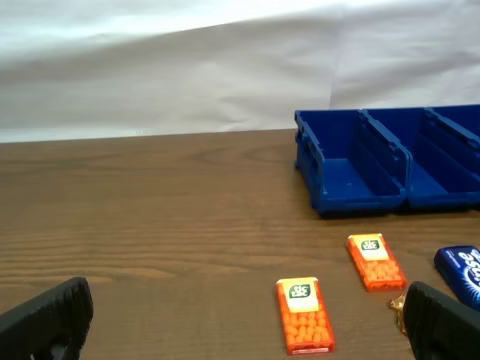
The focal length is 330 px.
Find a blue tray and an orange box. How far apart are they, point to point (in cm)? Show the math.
Blue tray: at (444, 156), depth ~ 43.2 cm
Orange box: at (309, 334), depth ~ 25.7 cm
Gap across the image ~ 26.8 cm
Depth gap = 43.2 - 25.7 = 17.5 cm
Distance = sqrt(gap across the image**2 + depth gap**2) = sqrt(26.8**2 + 17.5**2) = 32.0 cm
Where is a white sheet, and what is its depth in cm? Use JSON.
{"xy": [73, 69], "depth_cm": 54.6}
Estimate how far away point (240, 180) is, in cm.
47.3
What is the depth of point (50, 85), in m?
0.558
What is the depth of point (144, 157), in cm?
54.0
